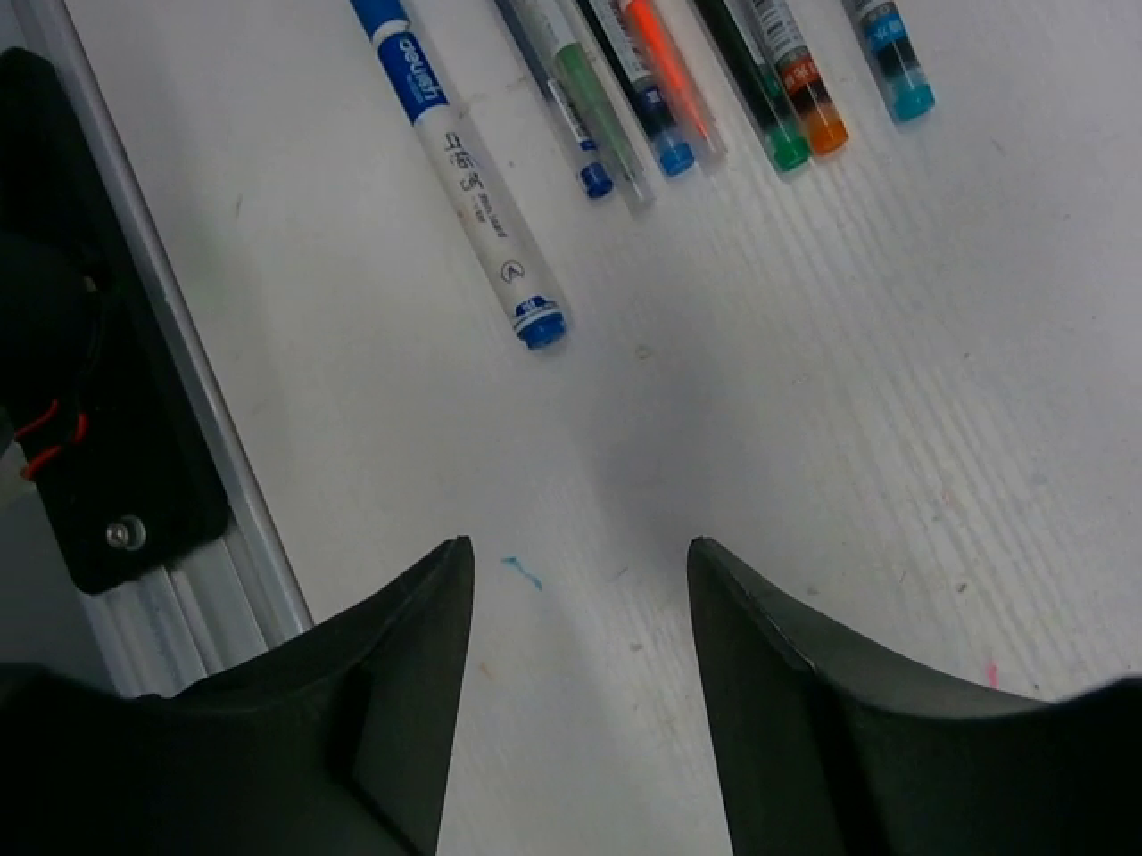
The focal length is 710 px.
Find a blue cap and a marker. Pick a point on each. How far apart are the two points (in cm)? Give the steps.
Blue cap: pixel (548, 329), depth ≈ 21.2 cm
Marker: pixel (521, 284), depth ≈ 21.1 cm
Difference in the image plane ≈ 1.5 cm
Depth difference = 21.2 − 21.1 = 0.1 cm
Distance = √(difference in the image plane² + depth difference²) = √(1.5² + 0.1²) = 1.5 cm
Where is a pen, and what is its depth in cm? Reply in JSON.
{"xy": [577, 141], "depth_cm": 21.2}
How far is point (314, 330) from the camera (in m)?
0.24
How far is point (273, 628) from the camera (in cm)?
25.0
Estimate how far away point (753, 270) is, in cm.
20.5
